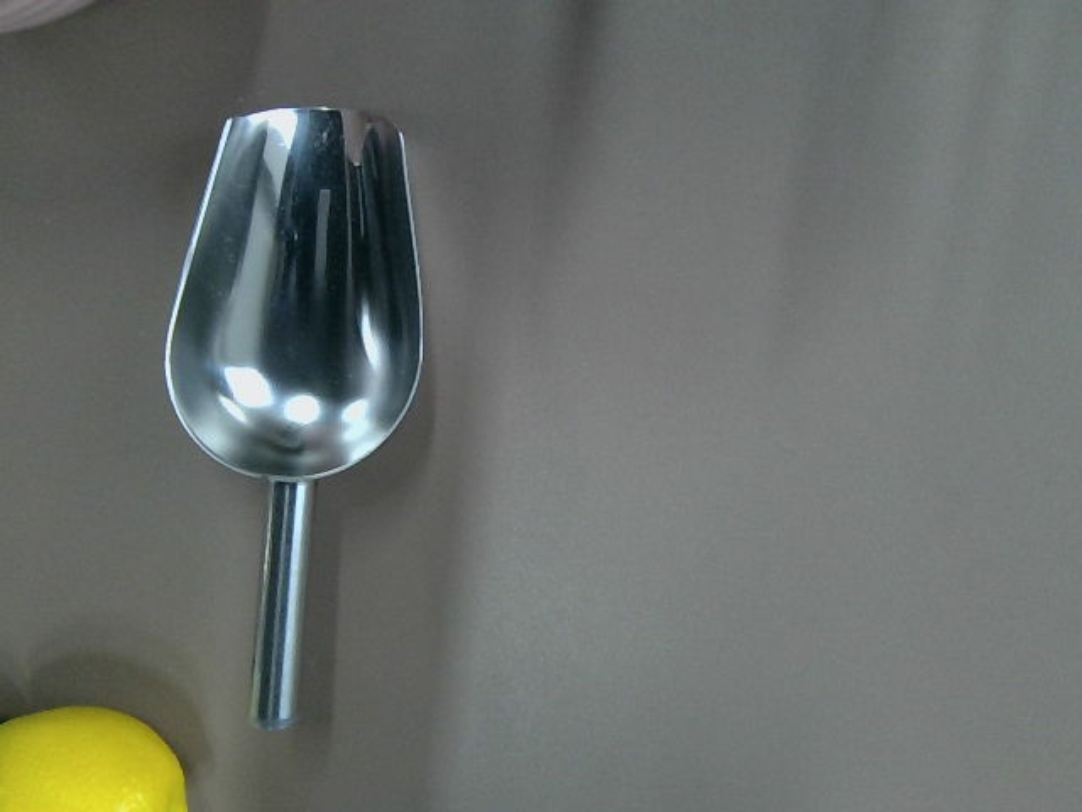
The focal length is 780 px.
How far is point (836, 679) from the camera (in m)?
0.340
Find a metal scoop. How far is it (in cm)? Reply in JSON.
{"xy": [295, 329], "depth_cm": 29.9}
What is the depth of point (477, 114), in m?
0.315
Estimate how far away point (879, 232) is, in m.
0.312
